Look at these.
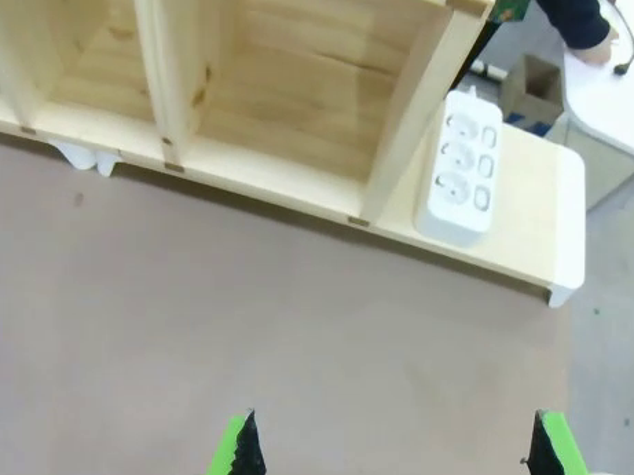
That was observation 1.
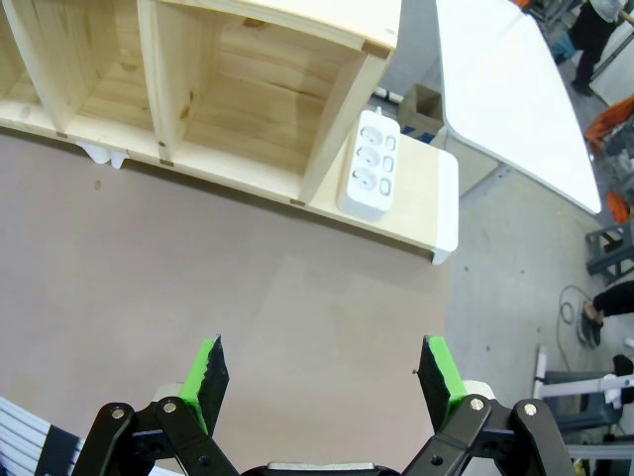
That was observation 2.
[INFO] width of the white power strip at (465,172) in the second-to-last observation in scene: 0.07 m.
